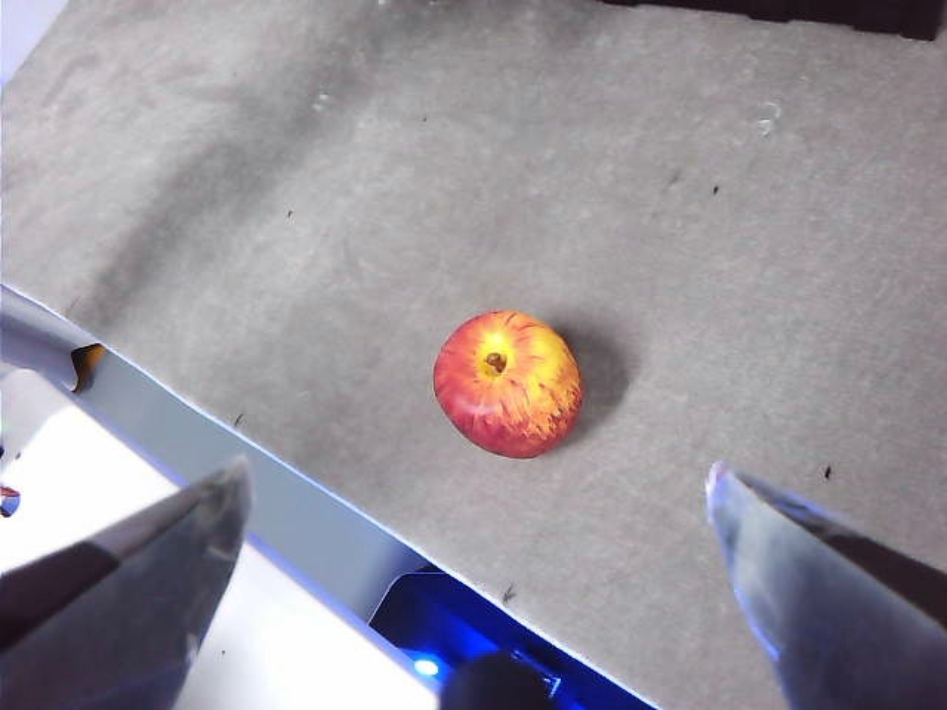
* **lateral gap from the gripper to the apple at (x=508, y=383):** Right by 1.1 cm.
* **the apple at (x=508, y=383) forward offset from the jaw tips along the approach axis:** 17.1 cm.
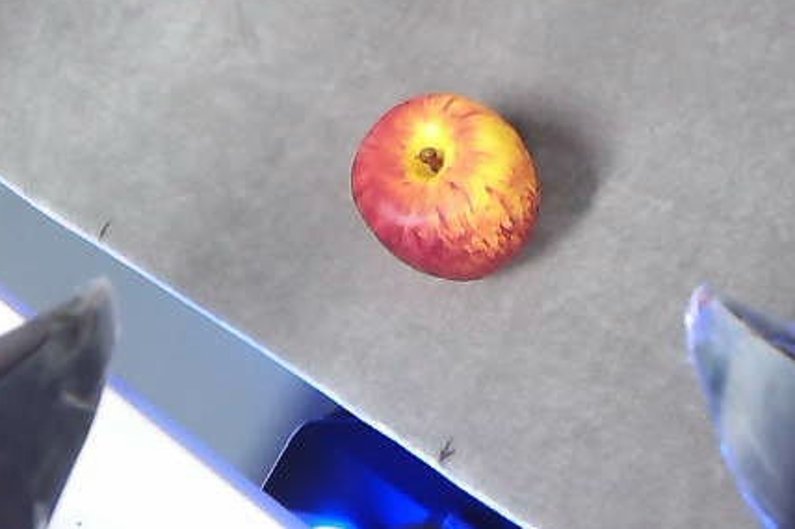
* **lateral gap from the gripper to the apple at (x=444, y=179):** Right by 1.4 cm.
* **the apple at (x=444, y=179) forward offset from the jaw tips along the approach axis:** 17.2 cm.
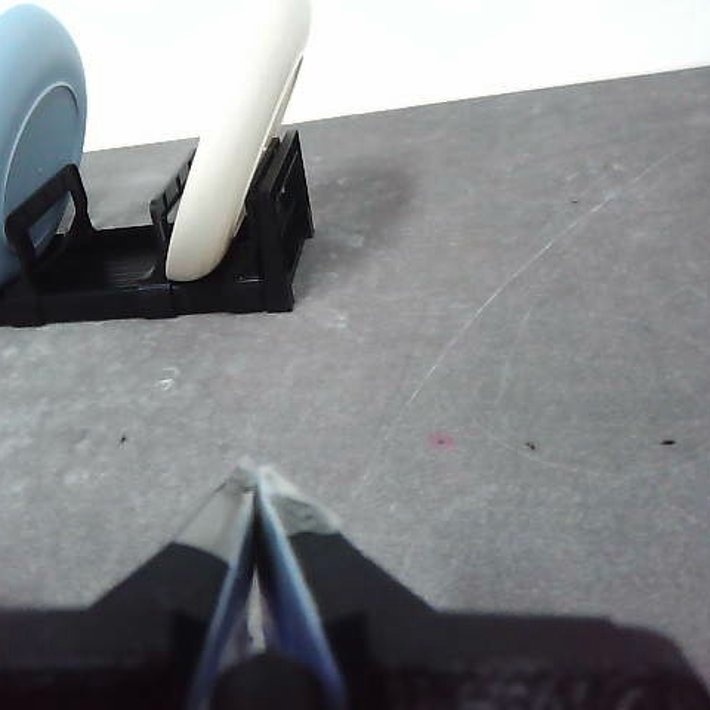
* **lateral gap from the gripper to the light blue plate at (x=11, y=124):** Left by 14.2 cm.
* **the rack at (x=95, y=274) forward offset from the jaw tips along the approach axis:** 37.9 cm.
